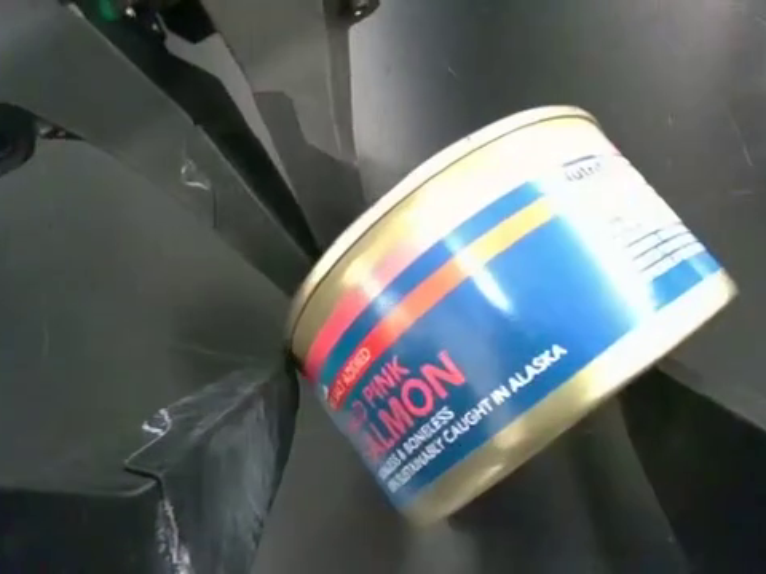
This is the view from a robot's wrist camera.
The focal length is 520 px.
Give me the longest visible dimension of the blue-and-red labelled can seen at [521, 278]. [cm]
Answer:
7.4
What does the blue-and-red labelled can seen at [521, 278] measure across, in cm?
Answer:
4.8
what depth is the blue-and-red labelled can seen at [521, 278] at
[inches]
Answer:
3.2
